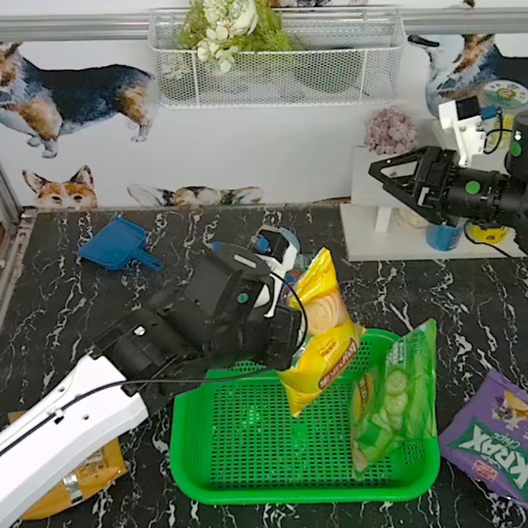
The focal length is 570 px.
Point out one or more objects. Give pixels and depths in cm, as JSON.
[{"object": "blue plastic dustpan", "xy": [121, 243], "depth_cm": 119.7}, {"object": "green and white artificial plant", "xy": [235, 17], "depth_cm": 79.2}, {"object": "purple Krax snack bag", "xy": [509, 440], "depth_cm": 87.2}]
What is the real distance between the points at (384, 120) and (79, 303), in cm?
66.0
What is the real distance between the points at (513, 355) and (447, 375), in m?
0.13
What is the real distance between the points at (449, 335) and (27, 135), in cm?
89.6
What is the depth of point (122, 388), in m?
0.47
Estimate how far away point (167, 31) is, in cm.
93.3
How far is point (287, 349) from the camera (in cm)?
61.5
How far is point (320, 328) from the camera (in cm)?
72.3
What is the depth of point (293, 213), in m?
1.23
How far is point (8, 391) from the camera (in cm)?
96.9
